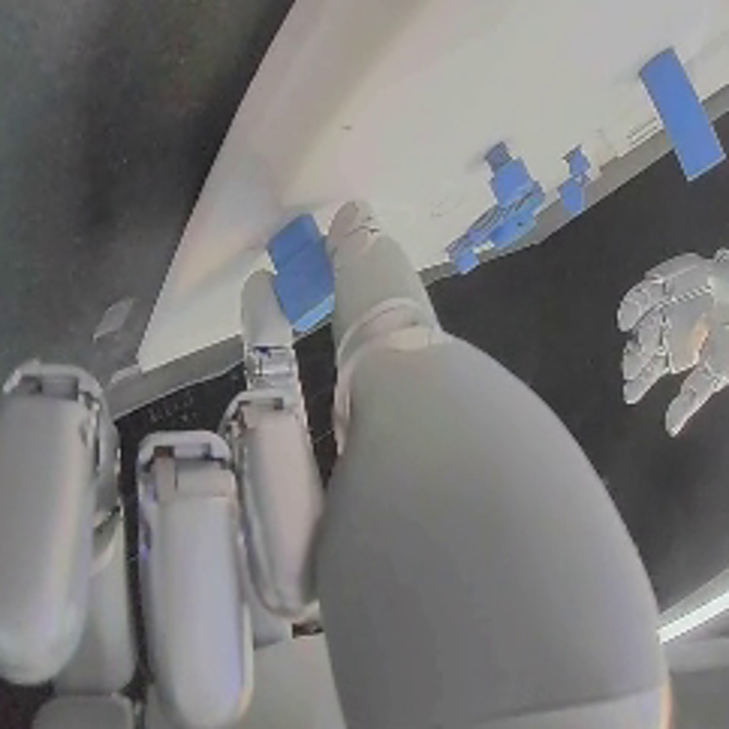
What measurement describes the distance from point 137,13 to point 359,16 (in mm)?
32

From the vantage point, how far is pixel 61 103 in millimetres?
45

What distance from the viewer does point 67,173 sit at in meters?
0.06

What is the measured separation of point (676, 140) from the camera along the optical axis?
0.10m

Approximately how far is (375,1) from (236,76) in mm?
28

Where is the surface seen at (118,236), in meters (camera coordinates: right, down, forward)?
(-0.057, -0.025, 0.083)

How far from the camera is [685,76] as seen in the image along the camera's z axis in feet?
0.31

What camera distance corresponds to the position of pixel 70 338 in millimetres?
106

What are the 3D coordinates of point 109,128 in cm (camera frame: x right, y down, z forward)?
(-4.2, -3.2, 5.6)

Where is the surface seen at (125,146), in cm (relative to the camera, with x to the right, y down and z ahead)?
(-4.2, -3.2, 6.1)

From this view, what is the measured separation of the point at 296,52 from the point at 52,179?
4.5 cm

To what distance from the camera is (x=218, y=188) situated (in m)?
0.09

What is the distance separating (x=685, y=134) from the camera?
0.10 meters

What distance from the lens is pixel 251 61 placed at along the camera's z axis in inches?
2.49

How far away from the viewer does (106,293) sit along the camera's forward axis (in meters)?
0.10
